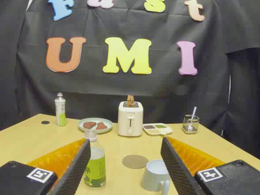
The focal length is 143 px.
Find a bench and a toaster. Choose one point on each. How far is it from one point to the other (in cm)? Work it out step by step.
Bench: at (18, 142), depth ≈ 40.8 cm
Toaster: at (130, 118), depth ≈ 66.1 cm
Difference in the image plane ≈ 48.2 cm
Depth difference = 66.1 − 40.8 = 25.3 cm
Straight-line distance = √(difference in the image plane² + depth difference²) = √(48.2² + 25.3²) = 54.4 cm
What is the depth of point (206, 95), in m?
1.015
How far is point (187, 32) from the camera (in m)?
1.040
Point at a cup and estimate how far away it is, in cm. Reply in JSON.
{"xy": [155, 176], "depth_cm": 25.6}
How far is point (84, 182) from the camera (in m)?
0.261
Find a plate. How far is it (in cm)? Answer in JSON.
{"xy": [96, 120], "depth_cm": 85.5}
